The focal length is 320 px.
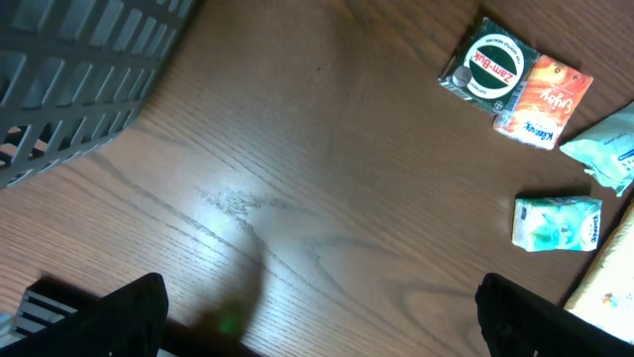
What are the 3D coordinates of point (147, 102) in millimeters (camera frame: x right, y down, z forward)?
(-165, -73, 307)

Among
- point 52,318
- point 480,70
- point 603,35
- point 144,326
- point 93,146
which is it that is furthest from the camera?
point 52,318

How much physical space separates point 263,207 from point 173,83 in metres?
0.147

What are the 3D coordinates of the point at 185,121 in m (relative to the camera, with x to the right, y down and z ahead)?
(-0.130, -0.056, 0.312)

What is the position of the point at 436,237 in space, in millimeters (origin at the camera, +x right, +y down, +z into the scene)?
(127, 63, 348)

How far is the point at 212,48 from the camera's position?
0.298 m

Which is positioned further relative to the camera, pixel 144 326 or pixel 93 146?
pixel 93 146

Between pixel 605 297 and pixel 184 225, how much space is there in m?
0.484

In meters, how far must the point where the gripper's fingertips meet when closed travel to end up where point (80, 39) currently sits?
0.171

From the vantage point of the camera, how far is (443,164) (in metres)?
0.330

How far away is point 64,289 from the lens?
0.348m

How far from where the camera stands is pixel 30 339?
0.062m

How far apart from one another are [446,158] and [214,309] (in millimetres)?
301

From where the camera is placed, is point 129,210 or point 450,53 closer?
point 450,53

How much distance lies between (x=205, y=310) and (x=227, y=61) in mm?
267

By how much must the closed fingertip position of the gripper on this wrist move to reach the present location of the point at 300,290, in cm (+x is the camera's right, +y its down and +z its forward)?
(-2.0, 8.9, 26.2)

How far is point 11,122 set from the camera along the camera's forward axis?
148 millimetres

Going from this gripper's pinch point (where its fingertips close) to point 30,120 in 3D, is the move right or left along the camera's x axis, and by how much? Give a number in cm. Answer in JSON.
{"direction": "left", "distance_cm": 14.4}

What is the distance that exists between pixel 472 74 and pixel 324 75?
0.440 ft

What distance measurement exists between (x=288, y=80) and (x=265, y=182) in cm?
10.3

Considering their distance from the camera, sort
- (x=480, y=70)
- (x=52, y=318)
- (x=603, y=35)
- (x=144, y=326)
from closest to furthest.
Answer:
1. (x=144, y=326)
2. (x=480, y=70)
3. (x=603, y=35)
4. (x=52, y=318)

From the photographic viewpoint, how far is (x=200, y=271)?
13.70 inches

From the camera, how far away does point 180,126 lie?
313 mm

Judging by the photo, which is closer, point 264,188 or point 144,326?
point 144,326

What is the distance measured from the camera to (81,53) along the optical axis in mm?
167

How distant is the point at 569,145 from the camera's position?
1.045ft

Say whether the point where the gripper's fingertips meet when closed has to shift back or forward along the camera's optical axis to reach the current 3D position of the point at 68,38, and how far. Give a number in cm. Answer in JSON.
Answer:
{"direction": "forward", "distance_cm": 5.7}
